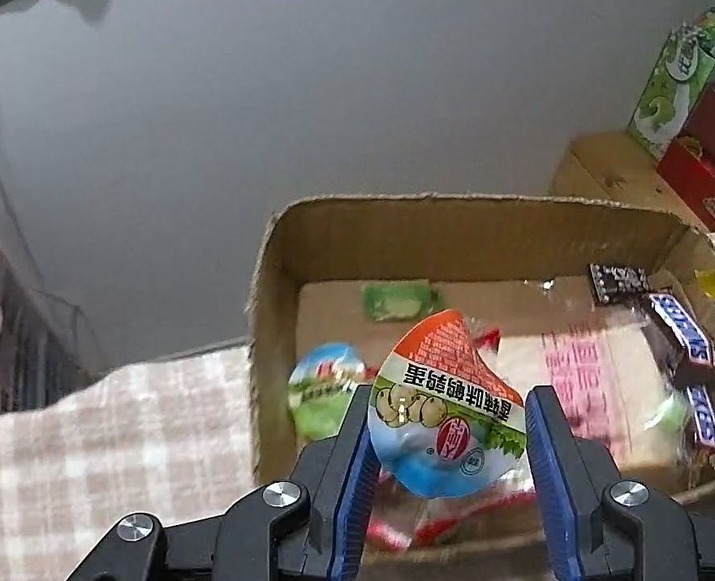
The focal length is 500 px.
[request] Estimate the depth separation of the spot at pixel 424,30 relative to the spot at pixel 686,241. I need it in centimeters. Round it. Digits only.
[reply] 31
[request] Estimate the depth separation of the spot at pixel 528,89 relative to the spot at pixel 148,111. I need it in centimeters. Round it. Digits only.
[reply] 15
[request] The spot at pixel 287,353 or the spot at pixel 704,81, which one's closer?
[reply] spot at pixel 287,353
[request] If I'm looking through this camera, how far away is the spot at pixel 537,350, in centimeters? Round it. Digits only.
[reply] 22
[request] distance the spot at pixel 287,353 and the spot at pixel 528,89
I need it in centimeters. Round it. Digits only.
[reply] 64
